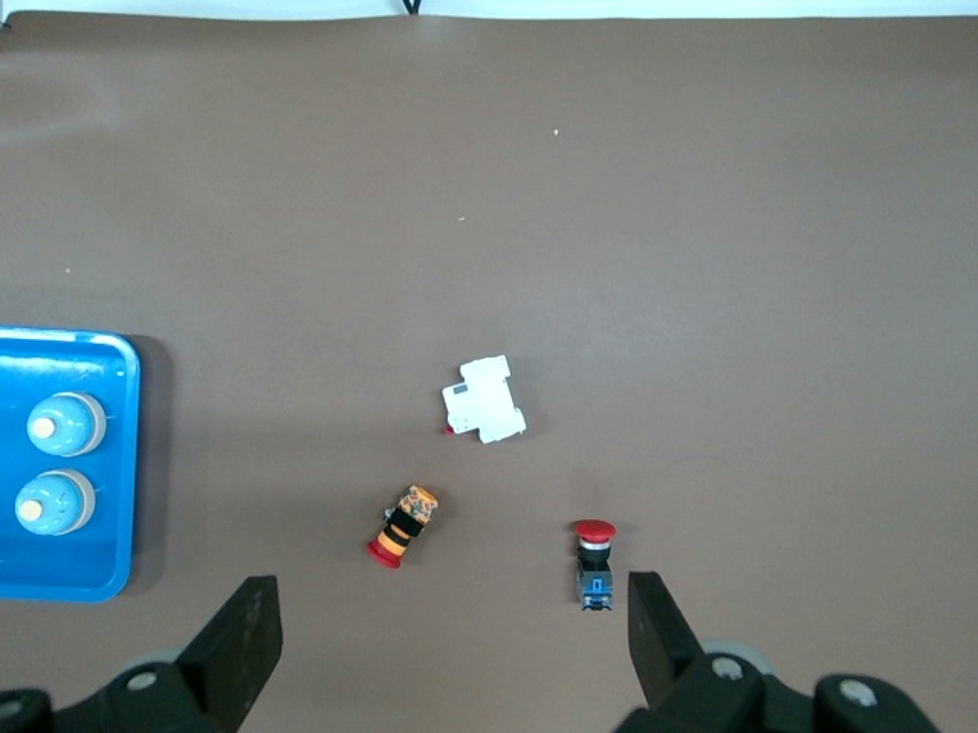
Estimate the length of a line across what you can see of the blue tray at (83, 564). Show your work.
Real size ≈ 26.3 cm
Edge pixels: (70, 332), (70, 600)
Size in the image = 600 - 332 = 268 px
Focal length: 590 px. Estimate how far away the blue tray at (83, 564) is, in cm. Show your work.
Depth = focal length × real size / size in the image = 590 × 26.3 / 268 = 57.9 cm
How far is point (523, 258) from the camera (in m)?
0.59
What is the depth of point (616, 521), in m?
0.59
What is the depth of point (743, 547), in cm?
58.6
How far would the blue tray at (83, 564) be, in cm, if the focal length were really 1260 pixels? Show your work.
Depth = focal length × real size / size in the image = 1260 × 26.3 / 268 = 123.6 cm
